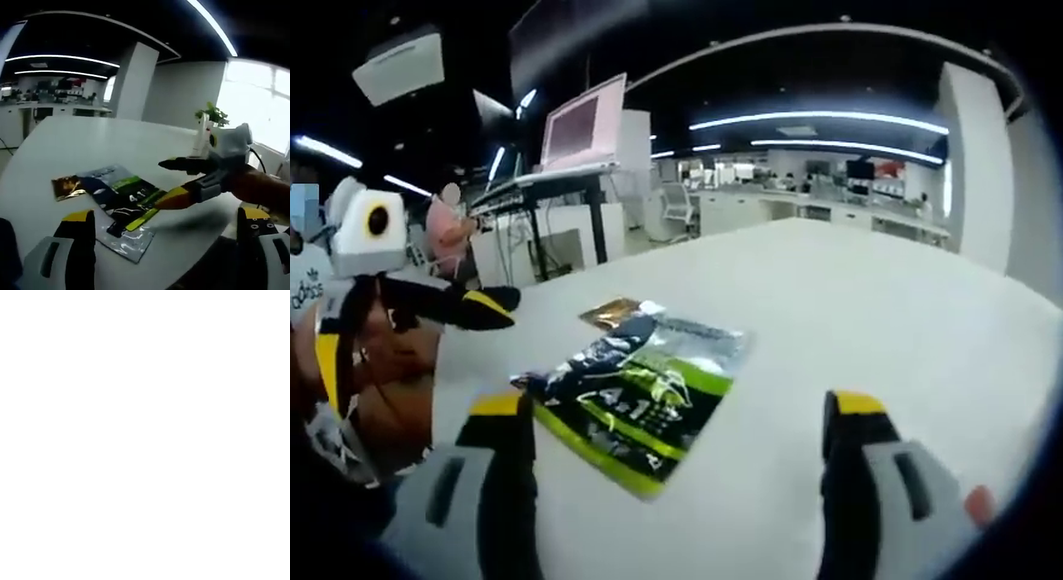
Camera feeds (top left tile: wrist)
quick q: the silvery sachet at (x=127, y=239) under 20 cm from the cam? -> yes
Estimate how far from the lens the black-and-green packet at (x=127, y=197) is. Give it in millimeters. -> About 201 mm from the camera.
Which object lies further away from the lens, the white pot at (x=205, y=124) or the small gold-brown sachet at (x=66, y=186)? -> The white pot sits farther back.
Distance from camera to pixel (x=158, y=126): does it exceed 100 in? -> no
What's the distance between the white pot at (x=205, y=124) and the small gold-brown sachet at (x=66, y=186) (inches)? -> It comes to 19.8 in.
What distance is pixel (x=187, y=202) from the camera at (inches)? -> Roughly 5.8 in.
